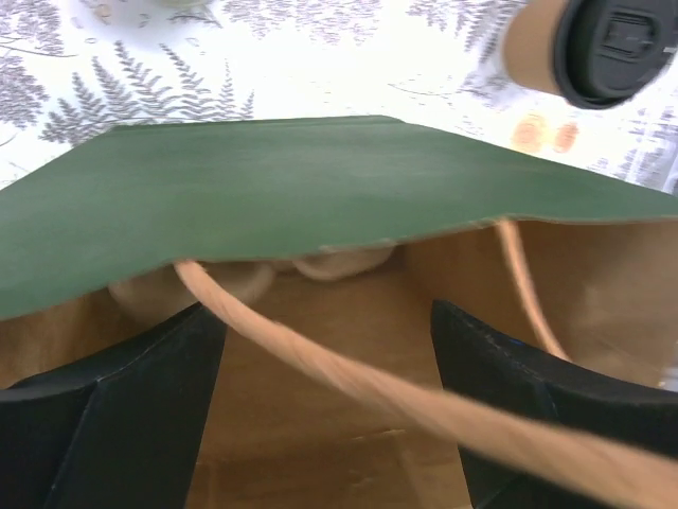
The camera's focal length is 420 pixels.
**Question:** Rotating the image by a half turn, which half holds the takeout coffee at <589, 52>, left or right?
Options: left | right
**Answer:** left

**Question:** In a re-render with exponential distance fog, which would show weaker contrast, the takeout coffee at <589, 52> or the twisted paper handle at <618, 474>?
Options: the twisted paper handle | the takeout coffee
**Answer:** the takeout coffee

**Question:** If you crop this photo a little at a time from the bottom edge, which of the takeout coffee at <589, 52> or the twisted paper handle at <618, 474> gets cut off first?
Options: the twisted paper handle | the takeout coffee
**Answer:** the twisted paper handle

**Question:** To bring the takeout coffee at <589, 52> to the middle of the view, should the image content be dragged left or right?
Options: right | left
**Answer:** left

